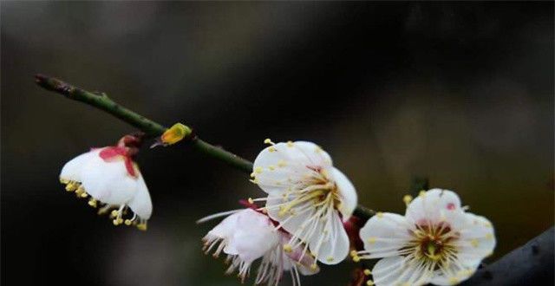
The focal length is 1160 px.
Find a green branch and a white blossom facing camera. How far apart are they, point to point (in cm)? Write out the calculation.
Green branch: pixel (152, 126), depth ≈ 21.2 cm
White blossom facing camera: pixel (306, 198), depth ≈ 22.0 cm
Gap across the image ≈ 3.1 cm
Depth gap = 22.0 - 21.2 = 0.8 cm
Distance = sqrt(gap across the image^2 + depth gap^2) = sqrt(3.1^2 + 0.8^2) = 3.2 cm
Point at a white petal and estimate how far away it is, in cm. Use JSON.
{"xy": [287, 164], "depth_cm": 21.7}
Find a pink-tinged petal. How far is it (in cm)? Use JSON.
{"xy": [435, 208], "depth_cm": 20.5}
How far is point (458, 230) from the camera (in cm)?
20.7
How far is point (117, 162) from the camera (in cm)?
22.6
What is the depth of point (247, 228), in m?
0.215
